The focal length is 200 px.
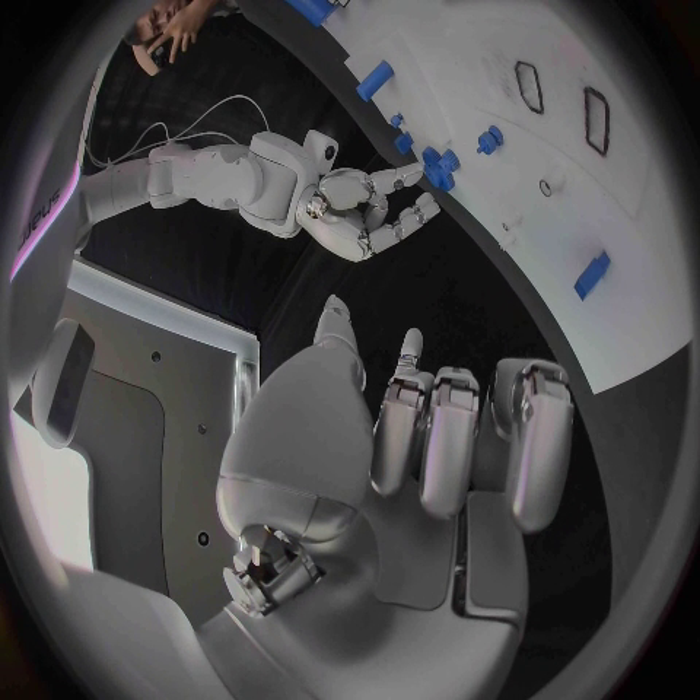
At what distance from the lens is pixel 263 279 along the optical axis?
1352 millimetres

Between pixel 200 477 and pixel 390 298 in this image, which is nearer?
pixel 390 298

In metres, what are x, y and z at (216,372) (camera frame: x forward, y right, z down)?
(1.374, -1.105, 0.144)

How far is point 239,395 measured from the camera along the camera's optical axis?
1413 mm

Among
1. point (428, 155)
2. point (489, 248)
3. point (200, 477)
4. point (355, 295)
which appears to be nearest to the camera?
point (428, 155)

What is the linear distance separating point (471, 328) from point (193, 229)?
1526 millimetres

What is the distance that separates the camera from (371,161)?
830mm

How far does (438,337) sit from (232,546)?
1.513 meters

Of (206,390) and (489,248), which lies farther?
(206,390)

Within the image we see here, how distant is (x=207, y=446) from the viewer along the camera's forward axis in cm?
111.2

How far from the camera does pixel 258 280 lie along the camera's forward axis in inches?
53.23

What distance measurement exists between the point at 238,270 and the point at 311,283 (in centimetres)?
62.5

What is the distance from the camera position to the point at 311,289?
3.569ft

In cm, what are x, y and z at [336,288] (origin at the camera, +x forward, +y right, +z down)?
(90.3, -7.9, -23.3)

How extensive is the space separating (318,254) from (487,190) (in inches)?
41.01

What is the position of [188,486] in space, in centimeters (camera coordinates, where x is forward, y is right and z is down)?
(92.2, -109.7, 72.9)

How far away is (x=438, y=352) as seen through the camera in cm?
50.3

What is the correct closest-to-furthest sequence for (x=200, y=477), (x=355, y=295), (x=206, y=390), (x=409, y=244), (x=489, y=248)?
1. (x=489, y=248)
2. (x=409, y=244)
3. (x=355, y=295)
4. (x=200, y=477)
5. (x=206, y=390)

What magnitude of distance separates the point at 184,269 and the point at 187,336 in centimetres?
45.4

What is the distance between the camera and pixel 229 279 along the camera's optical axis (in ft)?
4.198

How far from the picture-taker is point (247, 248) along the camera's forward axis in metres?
1.149

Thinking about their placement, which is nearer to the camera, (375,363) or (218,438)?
(375,363)

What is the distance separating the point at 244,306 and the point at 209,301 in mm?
311
